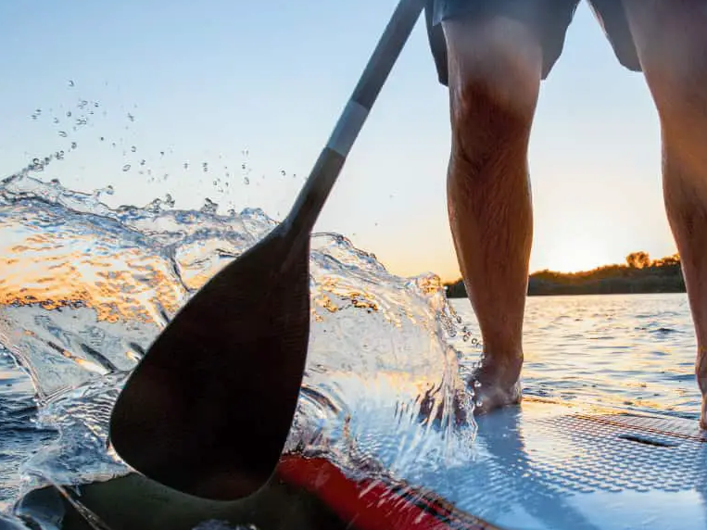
- How far from the camera would you say the black paddle blade at 222,378 is?
[A] 1.41 metres [B] 2.99 metres [C] 6.34 metres
- A
- Please work out how wide the black paddle blade at 222,378 is.
[A] 0.19 metres [B] 0.11 metres
- A
